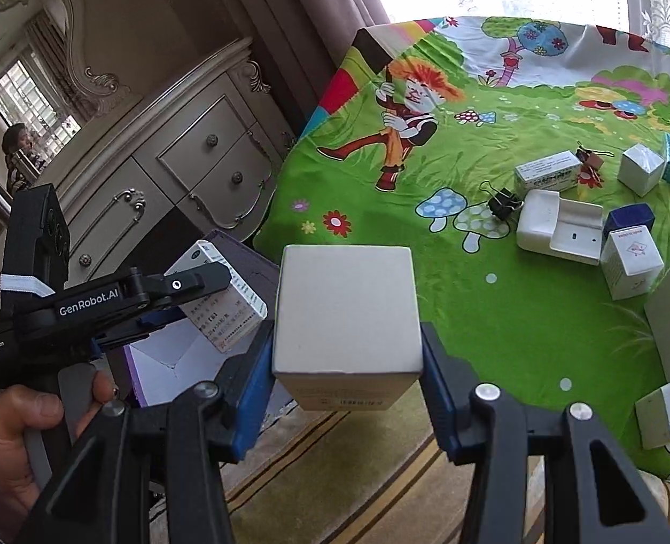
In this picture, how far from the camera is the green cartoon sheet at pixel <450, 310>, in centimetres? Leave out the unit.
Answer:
26.2
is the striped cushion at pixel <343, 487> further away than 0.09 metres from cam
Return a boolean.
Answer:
true
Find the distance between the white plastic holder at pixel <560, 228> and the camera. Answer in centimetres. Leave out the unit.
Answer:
25.1
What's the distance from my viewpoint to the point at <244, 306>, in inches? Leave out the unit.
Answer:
8.2
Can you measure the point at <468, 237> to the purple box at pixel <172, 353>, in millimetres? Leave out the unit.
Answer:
488
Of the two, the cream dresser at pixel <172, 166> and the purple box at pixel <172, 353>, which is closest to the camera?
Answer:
purple box
